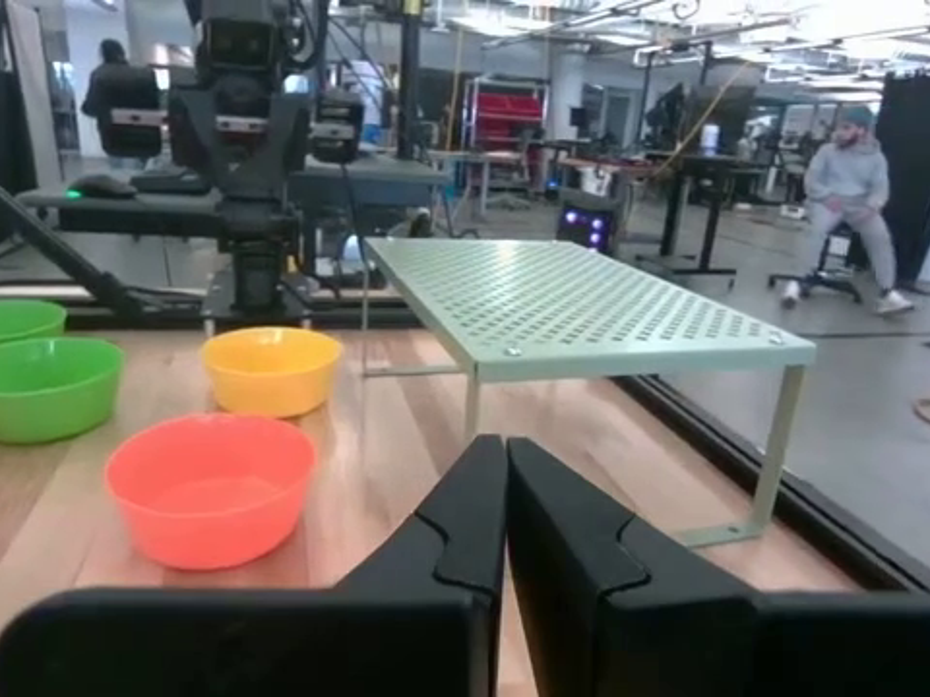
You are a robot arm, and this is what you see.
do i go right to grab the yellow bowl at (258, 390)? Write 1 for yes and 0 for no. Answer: 0
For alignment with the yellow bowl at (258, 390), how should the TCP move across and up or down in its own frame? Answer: left: 6.3 inches and down: 5.8 inches
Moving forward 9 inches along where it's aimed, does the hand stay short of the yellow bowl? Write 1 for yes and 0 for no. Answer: 1
